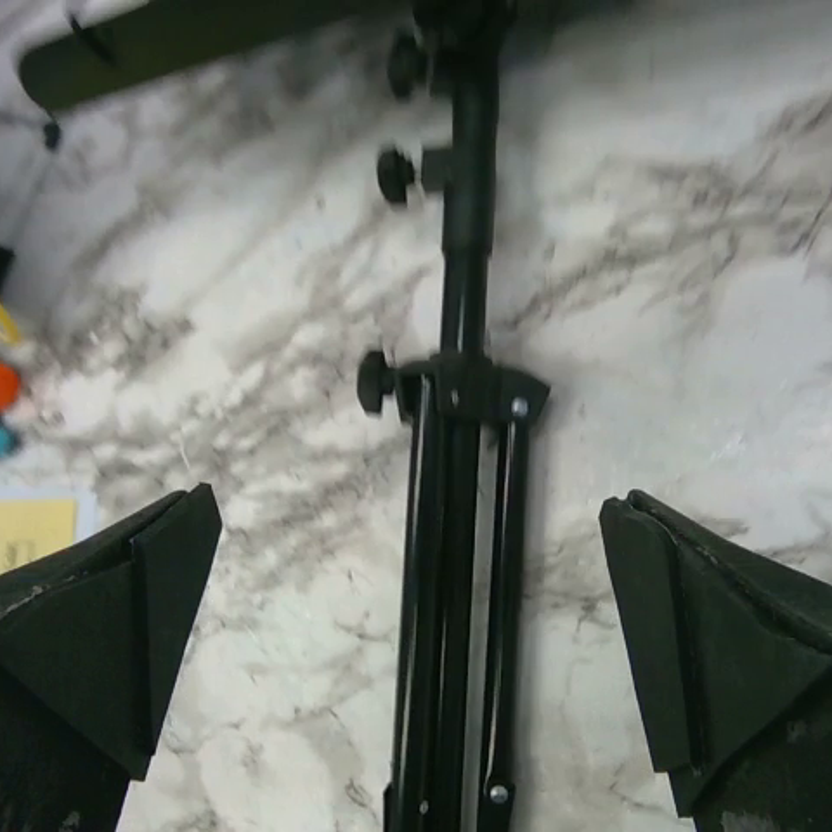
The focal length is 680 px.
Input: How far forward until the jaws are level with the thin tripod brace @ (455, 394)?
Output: It's 9.3 centimetres.
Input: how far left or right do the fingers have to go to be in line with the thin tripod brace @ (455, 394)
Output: Close to 1.2 centimetres right.
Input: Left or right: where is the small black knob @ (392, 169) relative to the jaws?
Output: left
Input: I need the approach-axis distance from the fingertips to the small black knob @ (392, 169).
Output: The small black knob @ (392, 169) is 19.1 centimetres ahead.
